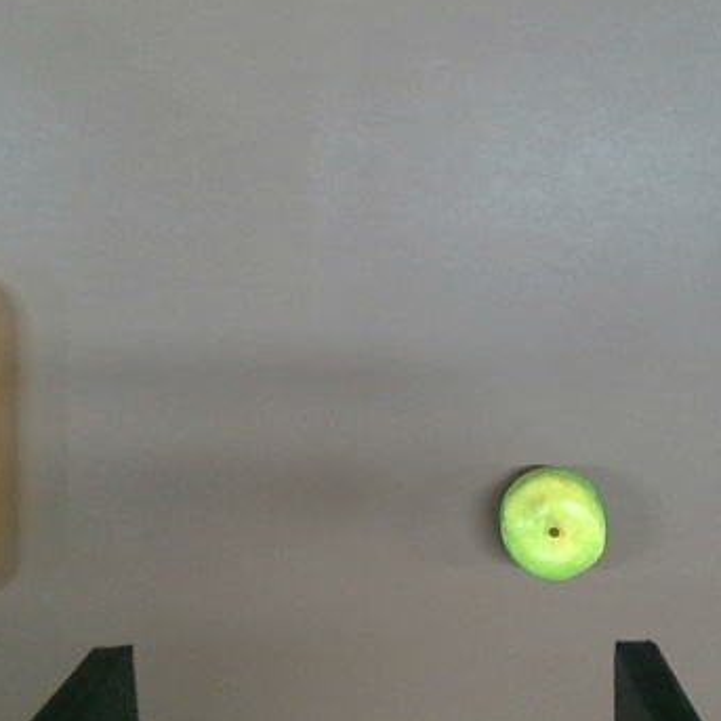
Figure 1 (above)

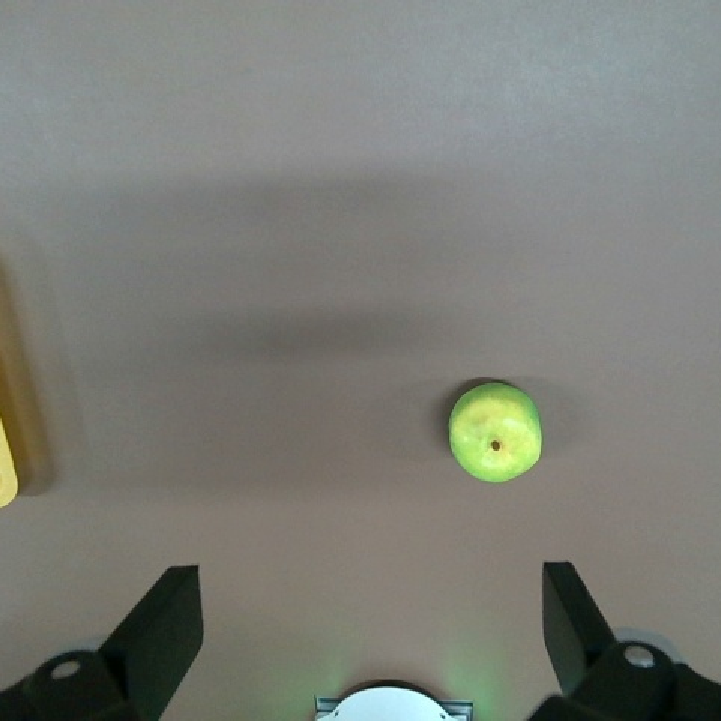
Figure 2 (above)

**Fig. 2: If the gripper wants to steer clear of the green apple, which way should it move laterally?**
Left

